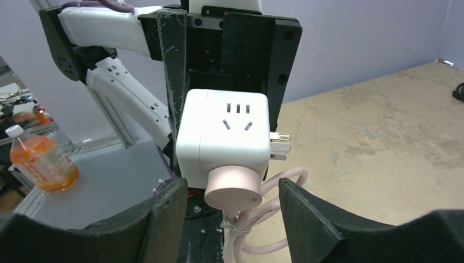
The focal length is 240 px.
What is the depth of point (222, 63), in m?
0.203
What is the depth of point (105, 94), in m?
0.443
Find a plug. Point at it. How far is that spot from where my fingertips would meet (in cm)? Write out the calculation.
Where the fingertips would meet: pixel (233, 176), depth ~ 14.8 cm
Plug: pixel (222, 142), depth ~ 14.3 cm
Ahead = object depth - fingertip depth = 14.3 - 14.8 = -0.5 cm
Right of the fingertips ~ -0.6 cm
Down from the fingertips ~ -2.2 cm
Total distance = sqrt(ahead**2 + right**2 + down**2) = sqrt((-0.5)**2 + (-0.6)**2 + (-2.2)**2) = 2.3 cm
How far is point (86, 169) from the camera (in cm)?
73.8
